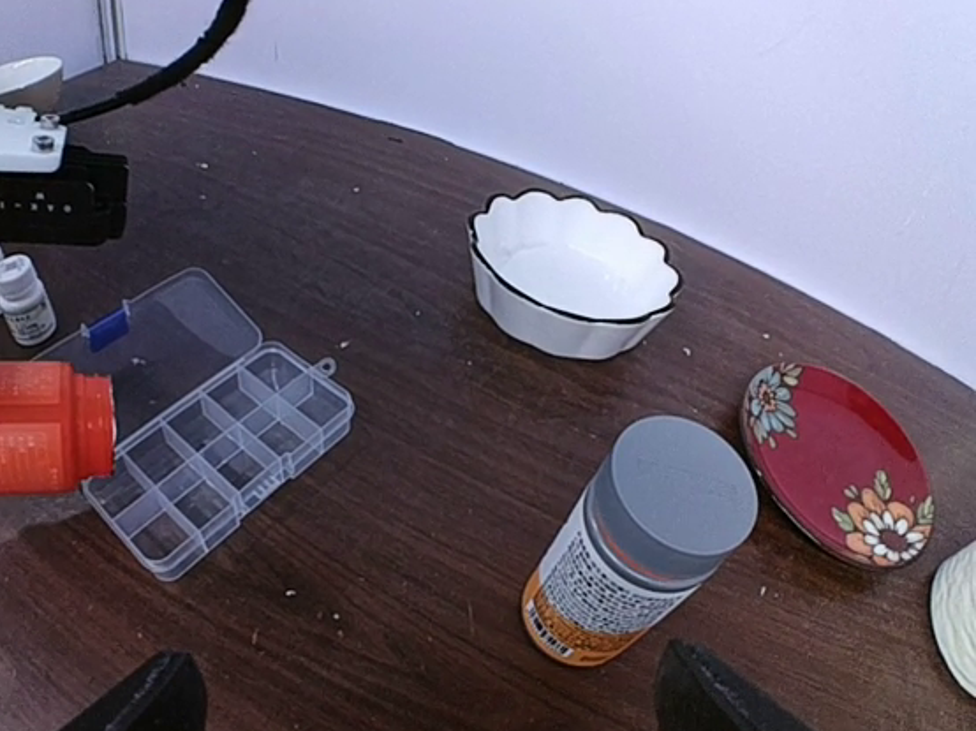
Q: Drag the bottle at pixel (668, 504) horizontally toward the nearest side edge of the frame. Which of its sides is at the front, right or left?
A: right
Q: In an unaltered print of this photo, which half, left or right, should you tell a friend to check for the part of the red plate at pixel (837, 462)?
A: right
